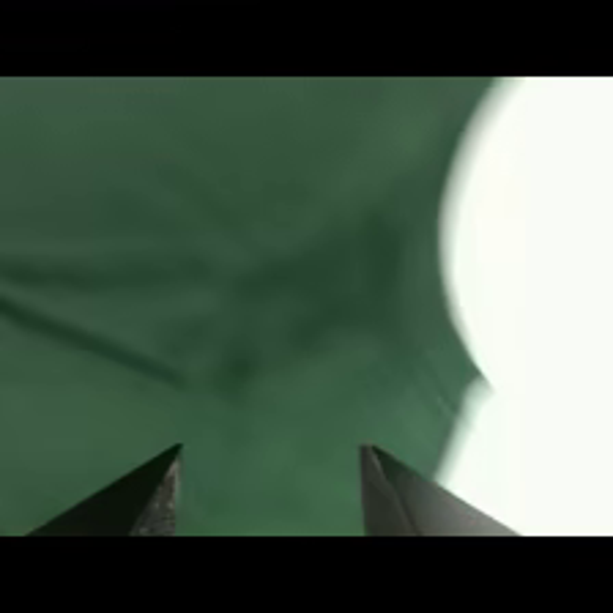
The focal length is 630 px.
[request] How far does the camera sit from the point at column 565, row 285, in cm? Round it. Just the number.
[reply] 28
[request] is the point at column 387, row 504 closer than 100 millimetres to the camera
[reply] nope
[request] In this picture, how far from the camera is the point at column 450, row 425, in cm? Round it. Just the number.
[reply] 32
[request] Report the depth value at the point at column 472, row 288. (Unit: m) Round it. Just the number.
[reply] 0.29
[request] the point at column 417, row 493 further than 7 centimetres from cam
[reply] yep
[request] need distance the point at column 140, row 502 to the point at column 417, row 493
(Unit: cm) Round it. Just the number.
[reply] 7
